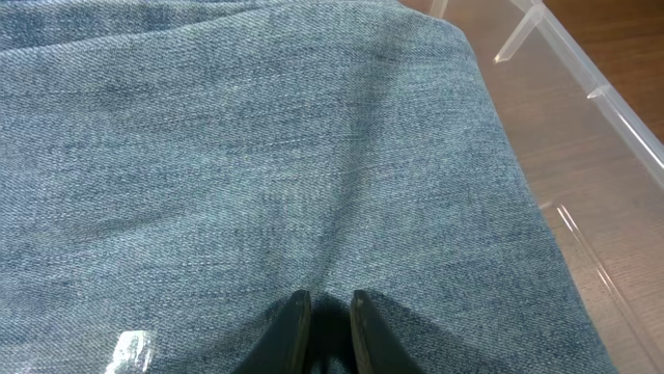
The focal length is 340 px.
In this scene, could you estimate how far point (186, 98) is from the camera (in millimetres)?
109

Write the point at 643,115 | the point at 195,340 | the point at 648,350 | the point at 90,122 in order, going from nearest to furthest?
1. the point at 195,340
2. the point at 90,122
3. the point at 648,350
4. the point at 643,115

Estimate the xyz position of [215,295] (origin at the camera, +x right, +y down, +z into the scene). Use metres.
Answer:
(-0.031, 0.028, 0.087)

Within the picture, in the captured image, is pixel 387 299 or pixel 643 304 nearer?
pixel 387 299

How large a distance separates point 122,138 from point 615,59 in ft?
1.37

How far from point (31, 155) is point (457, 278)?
0.421 ft

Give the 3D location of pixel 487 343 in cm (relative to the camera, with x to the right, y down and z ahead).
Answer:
(4.1, 4.1, 8.9)

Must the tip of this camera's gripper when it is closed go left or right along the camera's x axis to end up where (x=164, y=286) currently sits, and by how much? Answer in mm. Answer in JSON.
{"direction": "left", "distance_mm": 43}

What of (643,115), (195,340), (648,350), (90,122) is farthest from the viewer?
(643,115)

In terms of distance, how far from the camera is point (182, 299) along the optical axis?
0.09 meters

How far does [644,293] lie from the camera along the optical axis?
8.73 inches

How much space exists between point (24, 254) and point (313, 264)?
76 mm

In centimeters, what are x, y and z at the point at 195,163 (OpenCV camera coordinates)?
(-4.3, -0.7, 10.4)

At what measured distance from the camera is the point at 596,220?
0.805ft

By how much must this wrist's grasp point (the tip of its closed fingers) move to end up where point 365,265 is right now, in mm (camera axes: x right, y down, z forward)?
(10, -12, 0)

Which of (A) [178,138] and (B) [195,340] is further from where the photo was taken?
(A) [178,138]

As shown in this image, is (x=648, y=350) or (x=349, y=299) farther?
(x=648, y=350)

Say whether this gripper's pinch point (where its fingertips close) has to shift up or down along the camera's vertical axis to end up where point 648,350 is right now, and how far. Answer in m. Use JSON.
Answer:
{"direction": "down", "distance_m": 0.064}

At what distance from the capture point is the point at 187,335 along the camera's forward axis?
83 millimetres

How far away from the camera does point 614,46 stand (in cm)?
33.1

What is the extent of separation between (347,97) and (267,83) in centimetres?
2.7

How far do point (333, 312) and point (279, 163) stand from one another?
0.05 meters

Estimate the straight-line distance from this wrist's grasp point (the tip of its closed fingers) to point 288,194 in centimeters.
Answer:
3.4

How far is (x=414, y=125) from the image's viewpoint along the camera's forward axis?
11.6cm

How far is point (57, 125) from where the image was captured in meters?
0.10

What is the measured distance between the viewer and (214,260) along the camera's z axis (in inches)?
3.57
